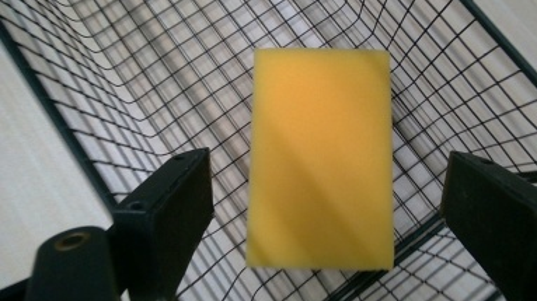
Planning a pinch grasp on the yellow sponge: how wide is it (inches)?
2.6 inches
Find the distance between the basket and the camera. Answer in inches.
7.5 inches
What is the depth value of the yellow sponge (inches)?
5.8 inches
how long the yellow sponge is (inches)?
4.2 inches
